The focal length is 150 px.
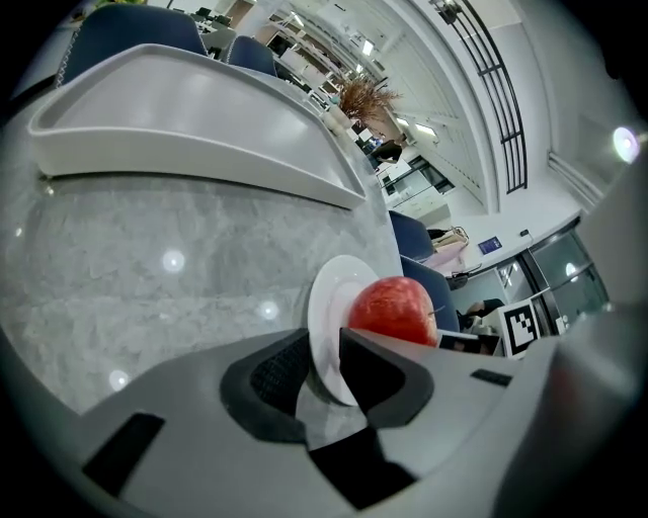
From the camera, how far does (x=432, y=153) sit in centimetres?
370.5

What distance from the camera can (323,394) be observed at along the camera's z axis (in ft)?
0.308

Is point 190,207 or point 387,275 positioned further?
point 387,275

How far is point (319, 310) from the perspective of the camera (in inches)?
4.68

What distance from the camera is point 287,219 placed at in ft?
0.467

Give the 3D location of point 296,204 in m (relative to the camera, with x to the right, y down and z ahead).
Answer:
(-0.029, -0.056, 0.160)

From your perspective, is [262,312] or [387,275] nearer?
[262,312]

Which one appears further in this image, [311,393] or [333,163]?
[333,163]

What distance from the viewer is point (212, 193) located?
3.70 inches

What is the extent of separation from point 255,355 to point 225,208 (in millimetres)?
99

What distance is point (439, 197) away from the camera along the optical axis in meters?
3.165

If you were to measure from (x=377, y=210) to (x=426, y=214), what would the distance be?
3855 mm

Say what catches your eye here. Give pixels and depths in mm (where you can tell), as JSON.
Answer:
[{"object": "apple", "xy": [394, 309]}, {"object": "plate", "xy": [329, 294], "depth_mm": 136}]

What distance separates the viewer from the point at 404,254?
0.687 metres

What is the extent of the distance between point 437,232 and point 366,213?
3402mm

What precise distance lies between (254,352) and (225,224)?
3.33 inches

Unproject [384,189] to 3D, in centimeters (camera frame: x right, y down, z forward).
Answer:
(219.2, -238.8, 503.4)

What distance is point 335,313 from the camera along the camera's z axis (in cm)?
13.8
